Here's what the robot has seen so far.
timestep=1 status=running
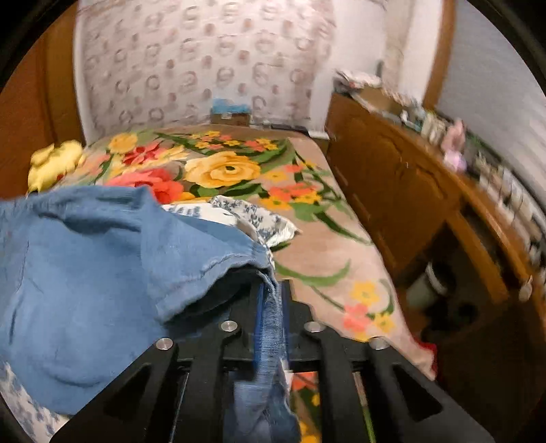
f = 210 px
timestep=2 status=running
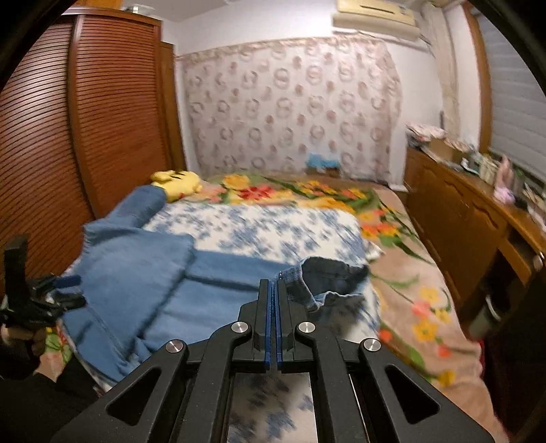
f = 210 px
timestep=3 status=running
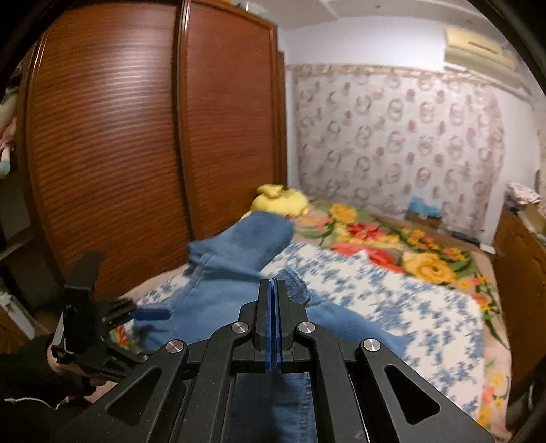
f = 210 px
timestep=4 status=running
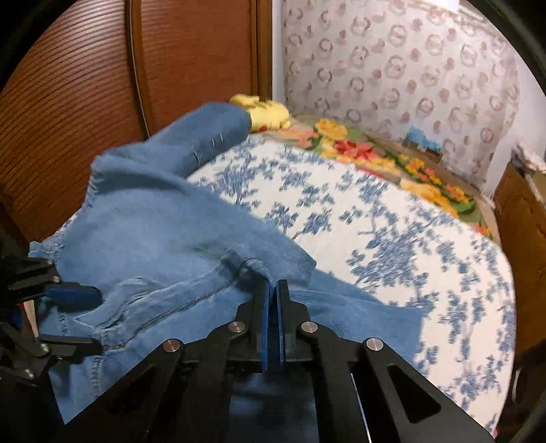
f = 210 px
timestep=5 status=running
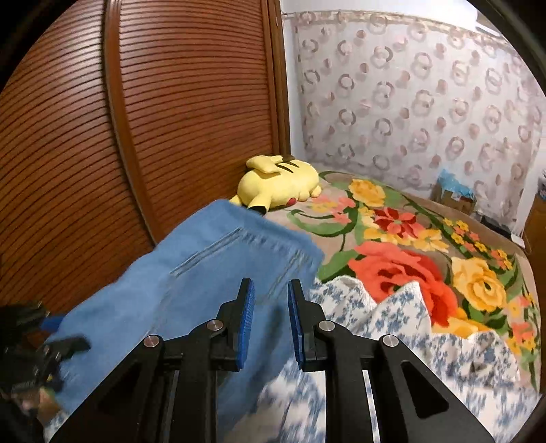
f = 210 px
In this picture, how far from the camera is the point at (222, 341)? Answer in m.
0.07 metres.
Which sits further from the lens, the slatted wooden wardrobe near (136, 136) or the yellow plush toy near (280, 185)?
The yellow plush toy.
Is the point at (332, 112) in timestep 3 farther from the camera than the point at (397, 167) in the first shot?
Yes.
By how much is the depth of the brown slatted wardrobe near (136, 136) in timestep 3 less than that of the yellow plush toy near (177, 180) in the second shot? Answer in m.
0.65 metres.
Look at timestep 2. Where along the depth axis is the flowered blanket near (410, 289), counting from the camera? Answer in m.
0.62 metres.
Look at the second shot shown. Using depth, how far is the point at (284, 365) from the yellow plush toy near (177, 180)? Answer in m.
1.41 metres.
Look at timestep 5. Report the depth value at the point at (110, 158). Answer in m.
0.42 metres.
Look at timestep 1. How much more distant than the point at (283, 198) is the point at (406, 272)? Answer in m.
0.28 metres.
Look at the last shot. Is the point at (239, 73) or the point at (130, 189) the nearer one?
The point at (130, 189).
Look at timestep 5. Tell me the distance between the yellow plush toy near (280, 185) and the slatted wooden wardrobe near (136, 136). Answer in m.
0.49 metres.
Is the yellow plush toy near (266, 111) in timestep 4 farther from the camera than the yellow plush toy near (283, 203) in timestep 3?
No.
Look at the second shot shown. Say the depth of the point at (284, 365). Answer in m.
0.07 metres.
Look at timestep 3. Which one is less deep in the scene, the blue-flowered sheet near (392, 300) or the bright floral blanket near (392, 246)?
The blue-flowered sheet.
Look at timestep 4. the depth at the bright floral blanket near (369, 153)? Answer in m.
0.96 metres.
